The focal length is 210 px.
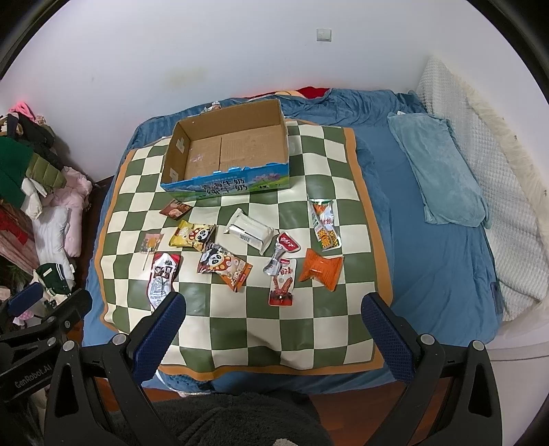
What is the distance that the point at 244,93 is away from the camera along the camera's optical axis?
1.122m

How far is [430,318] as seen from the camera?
0.548 meters

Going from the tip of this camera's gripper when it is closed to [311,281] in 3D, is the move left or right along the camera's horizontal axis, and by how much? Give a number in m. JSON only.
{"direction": "right", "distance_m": 0.090}

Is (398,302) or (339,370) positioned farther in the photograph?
(398,302)

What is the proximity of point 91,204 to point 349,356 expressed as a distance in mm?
2370

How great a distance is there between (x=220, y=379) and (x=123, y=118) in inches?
66.50

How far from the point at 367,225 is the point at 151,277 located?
1.829ft

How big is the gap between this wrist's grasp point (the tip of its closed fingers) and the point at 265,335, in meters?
0.342

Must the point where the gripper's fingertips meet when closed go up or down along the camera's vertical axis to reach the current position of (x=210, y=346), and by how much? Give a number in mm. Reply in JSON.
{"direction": "down", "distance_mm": 205}

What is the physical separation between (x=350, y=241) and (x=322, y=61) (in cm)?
111.4

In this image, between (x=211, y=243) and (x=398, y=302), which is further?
(x=398, y=302)

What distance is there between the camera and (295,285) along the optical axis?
1.590 ft

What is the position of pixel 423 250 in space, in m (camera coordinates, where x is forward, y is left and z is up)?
(0.668, -0.586, -0.070)

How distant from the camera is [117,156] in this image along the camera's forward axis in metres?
1.393

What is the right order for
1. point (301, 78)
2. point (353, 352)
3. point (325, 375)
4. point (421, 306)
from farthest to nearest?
point (301, 78), point (421, 306), point (325, 375), point (353, 352)

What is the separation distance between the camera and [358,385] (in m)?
0.482

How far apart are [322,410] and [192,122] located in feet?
4.499

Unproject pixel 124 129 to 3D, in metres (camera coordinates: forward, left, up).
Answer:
(1.183, 1.133, 0.788)

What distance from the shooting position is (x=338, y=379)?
1.608 ft

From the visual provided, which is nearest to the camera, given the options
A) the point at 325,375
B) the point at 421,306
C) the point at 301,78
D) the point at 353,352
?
the point at 353,352

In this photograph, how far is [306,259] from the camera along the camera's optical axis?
500mm

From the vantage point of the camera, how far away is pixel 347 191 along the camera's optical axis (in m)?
0.553

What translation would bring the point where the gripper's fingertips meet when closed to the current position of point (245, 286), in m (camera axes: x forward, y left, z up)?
(0.334, 0.062, -0.083)

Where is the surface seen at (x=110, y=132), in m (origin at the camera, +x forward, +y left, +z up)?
(1.159, 1.277, 0.792)

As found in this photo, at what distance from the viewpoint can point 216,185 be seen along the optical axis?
515mm

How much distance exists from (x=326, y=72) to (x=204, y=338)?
141.4cm
